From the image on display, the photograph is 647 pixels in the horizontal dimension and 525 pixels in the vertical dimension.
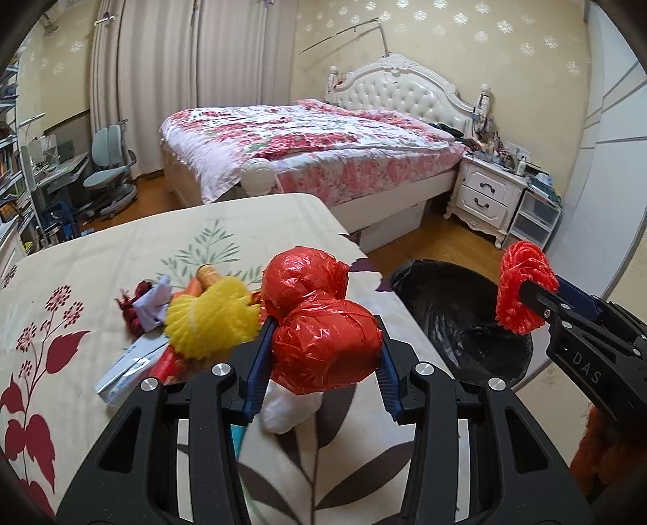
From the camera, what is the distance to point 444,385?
0.064m

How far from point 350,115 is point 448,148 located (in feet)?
2.936

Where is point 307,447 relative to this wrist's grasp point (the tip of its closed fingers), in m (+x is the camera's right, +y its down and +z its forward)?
(-0.011, 0.094, 0.007)

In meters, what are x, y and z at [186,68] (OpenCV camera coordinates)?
(-1.466, -2.042, 1.740)

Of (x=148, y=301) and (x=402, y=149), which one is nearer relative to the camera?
(x=148, y=301)

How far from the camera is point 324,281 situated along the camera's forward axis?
0.375 ft

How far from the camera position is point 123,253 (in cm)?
27.7

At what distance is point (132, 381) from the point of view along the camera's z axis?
0.133 meters

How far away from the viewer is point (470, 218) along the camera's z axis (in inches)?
66.10

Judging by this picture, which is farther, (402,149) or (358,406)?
(402,149)

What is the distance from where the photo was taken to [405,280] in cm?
39.0

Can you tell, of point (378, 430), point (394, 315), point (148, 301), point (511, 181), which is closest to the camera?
point (378, 430)

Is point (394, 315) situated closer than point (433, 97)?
Yes

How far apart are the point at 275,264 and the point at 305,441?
0.127 meters

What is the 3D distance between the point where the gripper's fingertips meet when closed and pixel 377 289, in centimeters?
15.4

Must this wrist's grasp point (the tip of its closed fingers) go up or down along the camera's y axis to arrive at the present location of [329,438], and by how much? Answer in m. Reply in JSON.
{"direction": "down", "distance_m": 0.091}

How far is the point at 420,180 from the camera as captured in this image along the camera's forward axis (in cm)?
127.2

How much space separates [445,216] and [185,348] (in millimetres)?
2017

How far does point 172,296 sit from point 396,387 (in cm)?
23.6

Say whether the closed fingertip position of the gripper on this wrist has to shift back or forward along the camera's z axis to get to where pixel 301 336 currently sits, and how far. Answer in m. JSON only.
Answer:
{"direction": "back", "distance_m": 0.043}

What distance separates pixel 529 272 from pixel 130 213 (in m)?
2.364

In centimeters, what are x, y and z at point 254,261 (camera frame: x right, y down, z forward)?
(-8.3, 0.1, 28.8)

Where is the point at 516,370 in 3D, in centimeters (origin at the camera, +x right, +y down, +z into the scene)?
(27.9, 15.9, 25.8)

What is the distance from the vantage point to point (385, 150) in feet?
3.225

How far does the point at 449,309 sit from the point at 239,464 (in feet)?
1.418

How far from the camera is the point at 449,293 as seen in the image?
0.428 meters

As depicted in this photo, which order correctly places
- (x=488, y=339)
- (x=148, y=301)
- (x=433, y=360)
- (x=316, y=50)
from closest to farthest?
1. (x=148, y=301)
2. (x=433, y=360)
3. (x=488, y=339)
4. (x=316, y=50)
